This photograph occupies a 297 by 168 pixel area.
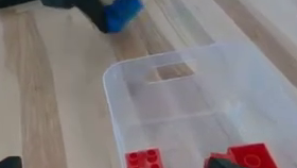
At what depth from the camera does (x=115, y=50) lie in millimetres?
483

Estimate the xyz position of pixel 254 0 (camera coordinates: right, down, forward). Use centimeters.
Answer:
(15.2, -12.2, 56.0)

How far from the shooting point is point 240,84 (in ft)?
1.383

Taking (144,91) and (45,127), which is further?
(144,91)

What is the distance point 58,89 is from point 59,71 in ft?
0.121

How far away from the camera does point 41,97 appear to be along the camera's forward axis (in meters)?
0.414

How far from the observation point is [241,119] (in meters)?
0.380

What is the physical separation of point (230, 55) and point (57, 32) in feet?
0.827

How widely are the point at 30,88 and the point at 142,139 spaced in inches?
6.63

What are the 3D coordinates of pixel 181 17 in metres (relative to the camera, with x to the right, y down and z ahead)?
(0.046, -0.097, 0.536)

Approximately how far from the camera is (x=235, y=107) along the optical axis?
1.291 feet

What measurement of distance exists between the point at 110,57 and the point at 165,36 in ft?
0.277

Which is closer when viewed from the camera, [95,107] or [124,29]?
[95,107]

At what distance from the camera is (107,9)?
18.22 inches

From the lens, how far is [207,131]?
0.369 meters

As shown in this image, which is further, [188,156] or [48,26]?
[48,26]

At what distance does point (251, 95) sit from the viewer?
1.336 feet

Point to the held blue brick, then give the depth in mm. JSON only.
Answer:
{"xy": [122, 11], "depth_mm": 478}
